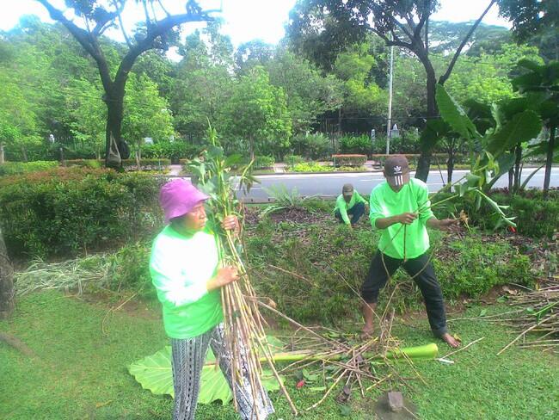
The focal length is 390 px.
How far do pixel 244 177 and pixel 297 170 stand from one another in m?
20.0

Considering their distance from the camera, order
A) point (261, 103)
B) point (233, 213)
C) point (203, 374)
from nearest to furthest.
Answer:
point (233, 213) < point (203, 374) < point (261, 103)

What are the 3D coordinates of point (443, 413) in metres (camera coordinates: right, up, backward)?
(1.04, -1.29, -2.45)

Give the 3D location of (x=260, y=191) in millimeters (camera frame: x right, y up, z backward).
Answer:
(-721, 689, -14391)

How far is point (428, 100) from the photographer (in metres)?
9.94

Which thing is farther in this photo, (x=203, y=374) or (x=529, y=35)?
(x=529, y=35)

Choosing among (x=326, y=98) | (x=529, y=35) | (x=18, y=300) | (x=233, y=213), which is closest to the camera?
(x=233, y=213)

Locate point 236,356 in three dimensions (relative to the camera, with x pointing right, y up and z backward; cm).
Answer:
(-22, -75, -199)

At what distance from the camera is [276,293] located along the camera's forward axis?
3.88m

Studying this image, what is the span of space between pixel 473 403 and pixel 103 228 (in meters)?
4.85

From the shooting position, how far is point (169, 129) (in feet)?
72.4

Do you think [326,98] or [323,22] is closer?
[323,22]

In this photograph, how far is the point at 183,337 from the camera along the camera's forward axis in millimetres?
1940

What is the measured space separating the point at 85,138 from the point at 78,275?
2223 cm

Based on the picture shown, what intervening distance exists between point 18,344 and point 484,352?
396 centimetres

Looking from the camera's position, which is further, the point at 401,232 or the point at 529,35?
the point at 529,35

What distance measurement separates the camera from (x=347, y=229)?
17.2ft

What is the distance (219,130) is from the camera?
74.3ft

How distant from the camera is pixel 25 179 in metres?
5.98

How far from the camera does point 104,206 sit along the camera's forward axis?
17.7 ft

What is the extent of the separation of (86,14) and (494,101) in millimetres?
9321

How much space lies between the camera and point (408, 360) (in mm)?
2861

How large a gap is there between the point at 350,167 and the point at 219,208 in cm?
2170
